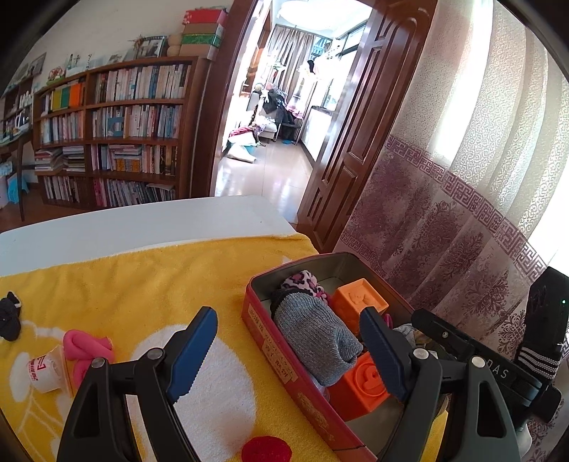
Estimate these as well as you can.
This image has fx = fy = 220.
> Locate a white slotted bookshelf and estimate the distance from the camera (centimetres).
White slotted bookshelf not visible.
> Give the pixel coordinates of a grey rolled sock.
(317, 338)
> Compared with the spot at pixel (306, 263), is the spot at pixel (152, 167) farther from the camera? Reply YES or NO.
YES.
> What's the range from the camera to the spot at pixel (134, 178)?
Approx. 113.1 cm.
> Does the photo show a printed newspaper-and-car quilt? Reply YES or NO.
NO.
